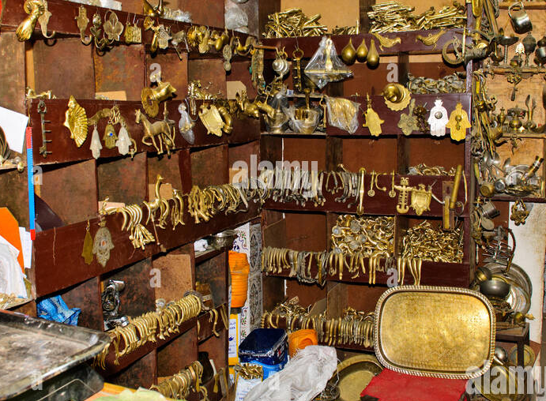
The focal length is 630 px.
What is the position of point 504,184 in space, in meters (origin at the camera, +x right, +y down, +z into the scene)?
(2.08, -0.14, 5.69)

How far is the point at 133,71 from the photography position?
4000 millimetres

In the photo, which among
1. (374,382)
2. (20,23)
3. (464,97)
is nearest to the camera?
(20,23)

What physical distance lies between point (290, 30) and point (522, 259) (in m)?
3.12

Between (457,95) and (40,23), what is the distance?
3142 mm

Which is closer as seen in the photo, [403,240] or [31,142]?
[31,142]

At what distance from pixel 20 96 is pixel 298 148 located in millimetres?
3425

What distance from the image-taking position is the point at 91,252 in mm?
3580

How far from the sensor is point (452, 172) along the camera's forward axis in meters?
5.31

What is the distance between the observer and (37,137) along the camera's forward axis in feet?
10.3

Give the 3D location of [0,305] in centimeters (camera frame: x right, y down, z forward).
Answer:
(-129, 50, 300)

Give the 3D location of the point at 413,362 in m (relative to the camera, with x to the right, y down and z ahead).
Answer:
(0.92, 1.06, 4.12)

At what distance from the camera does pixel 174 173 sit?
4.52m

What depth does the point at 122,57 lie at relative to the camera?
3981mm

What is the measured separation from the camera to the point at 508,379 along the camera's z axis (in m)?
4.92

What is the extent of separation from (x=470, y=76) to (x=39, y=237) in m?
3.51

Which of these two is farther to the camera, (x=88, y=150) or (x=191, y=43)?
(x=191, y=43)

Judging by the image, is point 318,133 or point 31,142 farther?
point 318,133

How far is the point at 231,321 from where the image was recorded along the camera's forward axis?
5395 mm

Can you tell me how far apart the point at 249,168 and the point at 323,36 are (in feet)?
4.28

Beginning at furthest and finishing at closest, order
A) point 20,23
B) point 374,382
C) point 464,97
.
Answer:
1. point 464,97
2. point 374,382
3. point 20,23

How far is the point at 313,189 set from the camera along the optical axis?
545 centimetres

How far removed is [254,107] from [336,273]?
1.58 m
